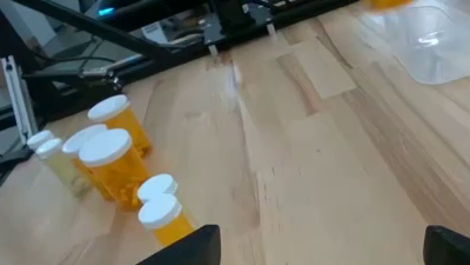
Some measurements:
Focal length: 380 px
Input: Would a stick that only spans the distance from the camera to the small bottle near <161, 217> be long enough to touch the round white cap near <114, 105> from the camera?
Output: no
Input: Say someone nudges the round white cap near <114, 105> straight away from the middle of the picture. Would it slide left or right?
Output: left
